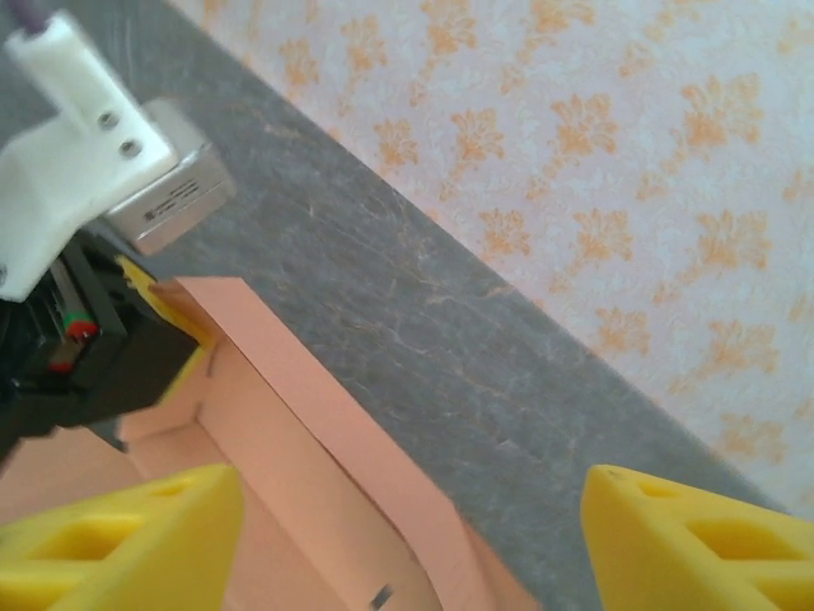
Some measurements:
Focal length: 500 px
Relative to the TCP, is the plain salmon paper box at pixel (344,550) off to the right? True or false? False.
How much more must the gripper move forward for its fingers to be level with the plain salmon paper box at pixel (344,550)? 10.6 centimetres.
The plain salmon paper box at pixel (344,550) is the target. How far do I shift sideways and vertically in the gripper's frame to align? Left: 3.6 centimetres, then down: 15.6 centimetres.
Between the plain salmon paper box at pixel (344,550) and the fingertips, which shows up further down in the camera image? The plain salmon paper box at pixel (344,550).
